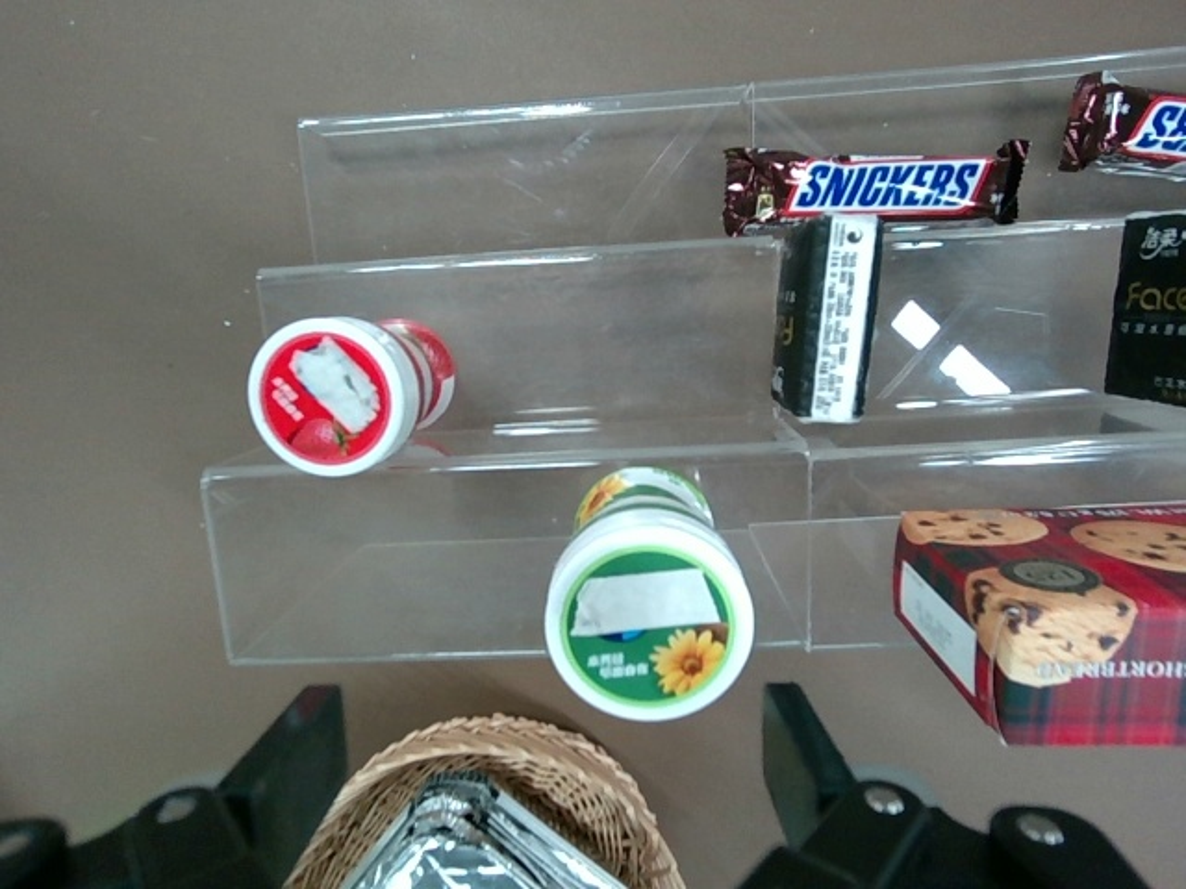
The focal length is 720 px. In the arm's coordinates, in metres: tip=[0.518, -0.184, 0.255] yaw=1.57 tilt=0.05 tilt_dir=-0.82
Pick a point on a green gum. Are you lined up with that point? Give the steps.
Green gum: pixel (647, 612)
Spot straight below the gripper: (569, 628)
Offset right in the picture ≈ 0.020 m
Offset up in the picture ≈ 0.005 m
Picture right, in the arm's axes = (cos(yaw), sin(yaw)) = (cos(1.57), sin(1.57)) = (0.001, 1.000)
Picture up, in the arm's axes = (-sin(yaw), cos(yaw)) = (-1.000, 0.001)
Move = offset right × picture right + offset up × picture up = 0.020 × (0.001, 1.000) + 0.005 × (-1.000, 0.001) = (-0.005, 0.020) m
Goal = tip + move = (0.518, -0.184) + (-0.005, 0.020) = (0.513, -0.164) m
Distance to move = √((-0.005)² + 0.020²) = 0.021 m
Lined up (within 0.02 m)? 0.021 ≥ 0.02, so no
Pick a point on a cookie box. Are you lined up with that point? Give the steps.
Cookie box: pixel (1047, 619)
Spot straight below the gripper: (569, 628)
Offset right in the picture ≈ 0.123 m
Offset up in the picture ≈ 0.002 m
Picture right, in the arm's axes = (cos(yaw), sin(yaw)) = (cos(1.57), sin(1.57)) = (0.001, 1.000)
Picture up, in the arm's axes = (-sin(yaw), cos(yaw)) = (-1.000, 0.001)
Move = offset right × picture right + offset up × picture up = 0.123 × (0.001, 1.000) + 0.002 × (-1.000, 0.001) = (-0.002, 0.123) m
Goal = tip + move = (0.518, -0.184) + (-0.002, 0.123) = (0.516, -0.061) m
Distance to move = √((-0.002)² + 0.123²) = 0.123 m
Lined up (within 0.02 m)? 0.123 ≥ 0.02, so no
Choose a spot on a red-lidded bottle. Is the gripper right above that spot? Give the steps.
Red-lidded bottle: pixel (338, 395)
Spot straight below the gripper: (569, 628)
Offset right in the picture ≈ -0.082 m
Offset up in the picture ≈ 0.058 m
Picture right, in the arm's axes = (cos(yaw), sin(yaw)) = (cos(1.57), sin(1.57)) = (0.001, 1.000)
Picture up, in the arm's axes = (-sin(yaw), cos(yaw)) = (-1.000, 0.001)
Move = offset right × picture right + offset up × picture up = -0.082 × (0.001, 1.000) + 0.058 × (-1.000, 0.001) = (-0.058, -0.082) m
Goal = tip + move = (0.518, -0.184) + (-0.058, -0.082) = (0.460, -0.266) m
Distance to move = √((-0.058)² + (-0.082)²) = 0.100 m
Lined up (within 0.02 m)? 0.100 ≥ 0.02, so no
